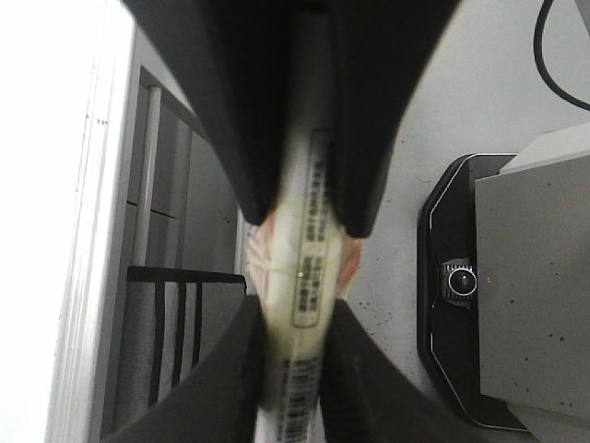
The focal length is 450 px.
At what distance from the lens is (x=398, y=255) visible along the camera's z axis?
101.6cm

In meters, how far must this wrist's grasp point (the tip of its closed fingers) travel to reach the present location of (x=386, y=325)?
0.927

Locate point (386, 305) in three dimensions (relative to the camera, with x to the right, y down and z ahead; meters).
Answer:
(0.200, 0.226, 0.999)

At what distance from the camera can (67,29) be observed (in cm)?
24.4

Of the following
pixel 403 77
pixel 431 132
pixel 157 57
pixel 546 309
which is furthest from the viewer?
pixel 431 132

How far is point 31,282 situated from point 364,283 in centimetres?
85.6

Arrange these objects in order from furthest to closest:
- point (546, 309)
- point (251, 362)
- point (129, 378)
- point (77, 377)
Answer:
point (546, 309) → point (129, 378) → point (77, 377) → point (251, 362)

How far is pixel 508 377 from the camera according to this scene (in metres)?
0.685

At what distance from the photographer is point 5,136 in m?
0.221

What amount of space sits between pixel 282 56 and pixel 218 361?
57 mm

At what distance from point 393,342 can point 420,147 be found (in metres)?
0.443

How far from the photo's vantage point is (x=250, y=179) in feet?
0.287

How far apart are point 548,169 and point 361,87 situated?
637mm

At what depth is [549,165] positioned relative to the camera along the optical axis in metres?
0.609

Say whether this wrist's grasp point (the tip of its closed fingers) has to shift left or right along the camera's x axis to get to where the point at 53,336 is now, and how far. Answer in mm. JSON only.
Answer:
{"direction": "left", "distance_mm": 118}

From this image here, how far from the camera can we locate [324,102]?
0.278 ft

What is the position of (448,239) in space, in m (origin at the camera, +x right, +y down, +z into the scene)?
(0.295, 0.070, 0.881)

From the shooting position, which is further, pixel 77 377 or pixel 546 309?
pixel 546 309

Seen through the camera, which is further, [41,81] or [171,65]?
[41,81]

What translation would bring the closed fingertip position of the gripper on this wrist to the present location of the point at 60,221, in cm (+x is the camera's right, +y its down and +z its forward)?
(-11.9, -2.4, 11.6)

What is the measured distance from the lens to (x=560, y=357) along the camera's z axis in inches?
22.43

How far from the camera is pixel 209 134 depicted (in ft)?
0.267

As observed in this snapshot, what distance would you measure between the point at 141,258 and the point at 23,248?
141 mm

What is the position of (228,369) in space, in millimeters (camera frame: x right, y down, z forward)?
(-12, 29, 80)

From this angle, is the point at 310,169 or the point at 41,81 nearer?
the point at 310,169

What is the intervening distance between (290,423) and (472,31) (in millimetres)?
1165

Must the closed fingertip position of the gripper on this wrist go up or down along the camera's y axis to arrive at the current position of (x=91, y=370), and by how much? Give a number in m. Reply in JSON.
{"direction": "down", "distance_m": 0.051}
